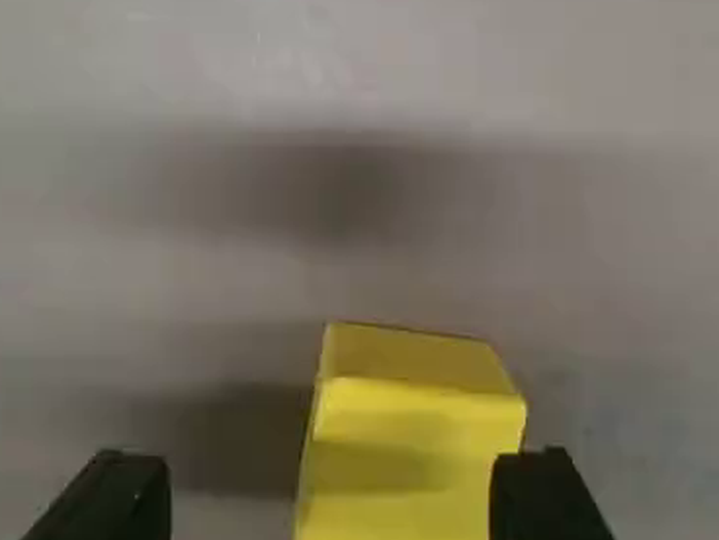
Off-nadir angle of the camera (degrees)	12
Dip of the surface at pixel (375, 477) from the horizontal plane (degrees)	1
